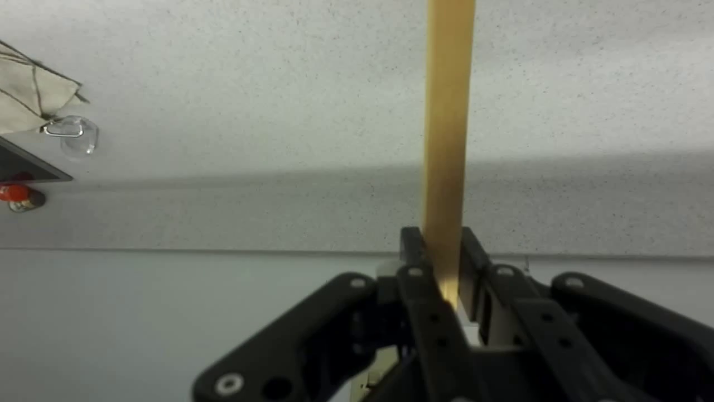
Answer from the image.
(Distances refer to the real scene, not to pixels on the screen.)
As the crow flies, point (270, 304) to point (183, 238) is 191 mm.
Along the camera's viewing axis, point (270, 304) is 545 mm out.
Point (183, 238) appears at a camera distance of 628 mm.
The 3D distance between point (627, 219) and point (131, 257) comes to 688 mm.
